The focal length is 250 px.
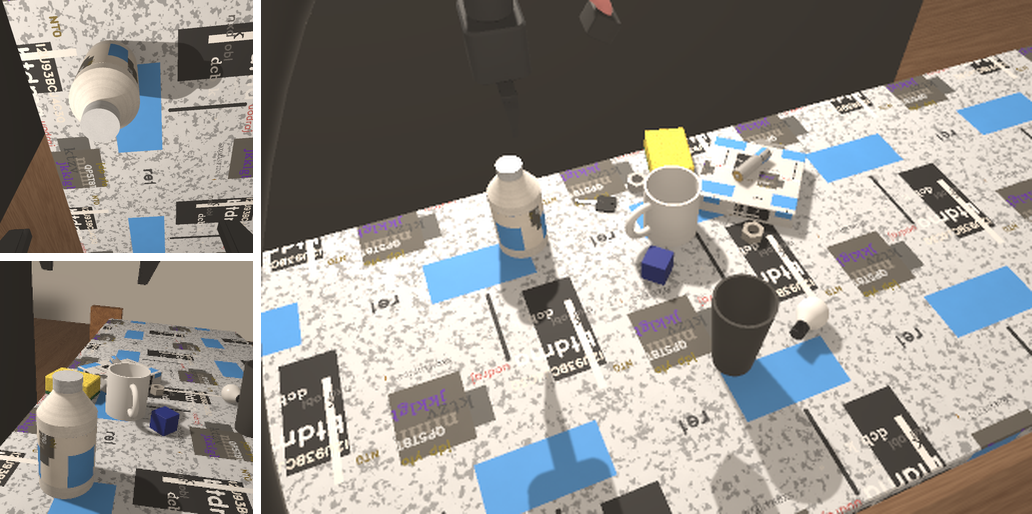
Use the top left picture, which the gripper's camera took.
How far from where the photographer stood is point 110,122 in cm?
18.8

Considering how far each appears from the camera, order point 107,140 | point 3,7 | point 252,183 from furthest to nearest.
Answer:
point 3,7
point 252,183
point 107,140

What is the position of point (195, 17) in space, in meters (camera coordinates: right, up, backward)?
(0.074, 0.116, -0.270)

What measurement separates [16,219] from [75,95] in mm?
1784

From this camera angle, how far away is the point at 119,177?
15.58 inches

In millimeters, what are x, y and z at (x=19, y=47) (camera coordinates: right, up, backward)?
(-122, 90, -289)

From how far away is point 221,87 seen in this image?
312 millimetres

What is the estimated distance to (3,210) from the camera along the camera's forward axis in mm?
854

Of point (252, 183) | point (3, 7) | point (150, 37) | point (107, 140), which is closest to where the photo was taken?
point (107, 140)

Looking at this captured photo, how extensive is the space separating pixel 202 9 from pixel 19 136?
0.908m

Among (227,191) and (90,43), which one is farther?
(227,191)

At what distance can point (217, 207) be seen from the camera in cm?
43.0

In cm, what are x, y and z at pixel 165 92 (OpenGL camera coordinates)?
(4.9, 4.3, -31.7)

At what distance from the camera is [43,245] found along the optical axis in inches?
73.64

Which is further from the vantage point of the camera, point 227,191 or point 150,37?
point 227,191

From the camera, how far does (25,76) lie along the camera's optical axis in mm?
1096

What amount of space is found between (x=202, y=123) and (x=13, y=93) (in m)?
0.850

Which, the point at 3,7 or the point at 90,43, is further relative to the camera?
the point at 3,7

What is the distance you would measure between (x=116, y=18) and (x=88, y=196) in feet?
0.915

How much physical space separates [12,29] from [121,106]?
0.170m

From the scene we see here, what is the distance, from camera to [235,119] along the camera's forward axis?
1.106ft

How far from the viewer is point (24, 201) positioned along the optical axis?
1618 mm

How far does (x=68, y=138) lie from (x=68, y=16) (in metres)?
0.161
